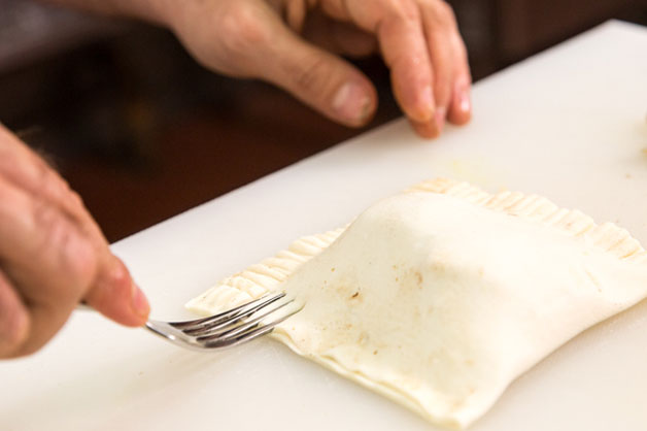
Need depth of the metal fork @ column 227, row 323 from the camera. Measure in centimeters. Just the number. 62.4
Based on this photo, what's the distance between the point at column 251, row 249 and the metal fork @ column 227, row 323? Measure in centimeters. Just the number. 8.5
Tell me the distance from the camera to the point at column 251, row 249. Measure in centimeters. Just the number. 70.1
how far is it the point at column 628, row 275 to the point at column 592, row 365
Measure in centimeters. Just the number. 5.1
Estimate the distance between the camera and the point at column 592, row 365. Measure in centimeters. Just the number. 59.5
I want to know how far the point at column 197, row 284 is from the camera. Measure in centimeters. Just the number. 67.8
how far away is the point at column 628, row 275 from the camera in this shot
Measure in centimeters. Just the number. 61.5
